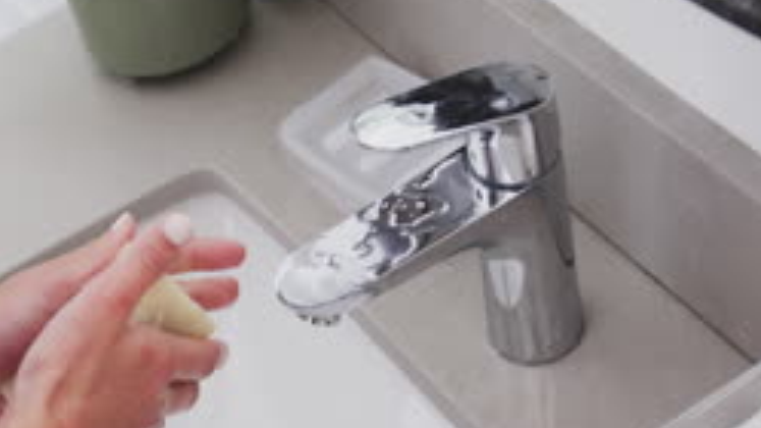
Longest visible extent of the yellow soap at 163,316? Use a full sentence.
Judging from the image, the yellow soap at 163,316 is about 0.092m long.

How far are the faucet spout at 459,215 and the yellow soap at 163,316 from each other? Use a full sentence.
The actual distance between the faucet spout at 459,215 and the yellow soap at 163,316 is close to 0.133m.

